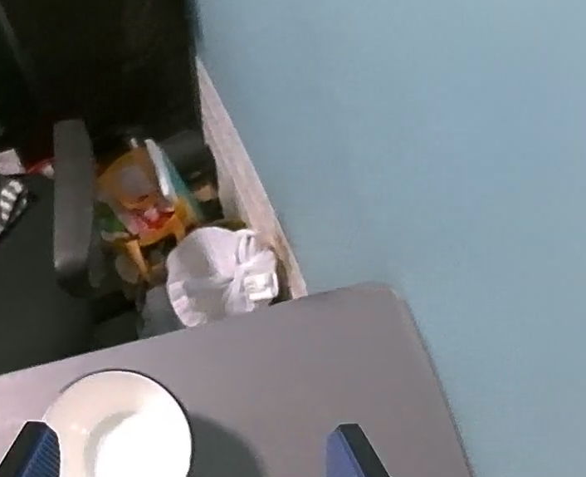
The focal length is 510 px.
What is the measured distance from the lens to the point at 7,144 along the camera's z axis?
0.710 meters

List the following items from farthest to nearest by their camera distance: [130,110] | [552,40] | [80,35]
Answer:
1. [130,110]
2. [80,35]
3. [552,40]

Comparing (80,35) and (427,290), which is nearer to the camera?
(427,290)

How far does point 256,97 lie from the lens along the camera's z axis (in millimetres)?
717

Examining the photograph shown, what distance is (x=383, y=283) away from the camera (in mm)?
448

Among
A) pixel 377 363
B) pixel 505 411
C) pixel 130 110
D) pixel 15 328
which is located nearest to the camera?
pixel 505 411

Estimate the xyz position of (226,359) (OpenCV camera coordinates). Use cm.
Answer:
(-5.3, 9.7, 40.0)

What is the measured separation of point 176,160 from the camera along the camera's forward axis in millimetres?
1136

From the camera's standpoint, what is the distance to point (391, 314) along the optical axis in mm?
432

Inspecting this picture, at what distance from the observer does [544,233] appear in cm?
24.8

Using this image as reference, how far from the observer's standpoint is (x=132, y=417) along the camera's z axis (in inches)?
13.74

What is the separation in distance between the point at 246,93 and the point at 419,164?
469mm

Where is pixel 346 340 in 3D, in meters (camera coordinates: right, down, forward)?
(0.045, 0.083, 0.416)

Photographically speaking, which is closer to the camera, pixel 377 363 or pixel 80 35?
pixel 377 363

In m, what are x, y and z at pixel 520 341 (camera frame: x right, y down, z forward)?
(0.141, 0.058, 0.288)

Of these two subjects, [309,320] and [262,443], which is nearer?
[262,443]

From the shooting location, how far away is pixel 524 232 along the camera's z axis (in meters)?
0.264

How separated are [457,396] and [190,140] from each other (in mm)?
941

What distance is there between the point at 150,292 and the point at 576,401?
2.483 feet

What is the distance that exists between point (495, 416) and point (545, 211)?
6.31 inches

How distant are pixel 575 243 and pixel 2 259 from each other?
724 millimetres

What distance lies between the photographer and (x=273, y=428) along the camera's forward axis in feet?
1.218

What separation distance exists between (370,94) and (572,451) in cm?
29.4
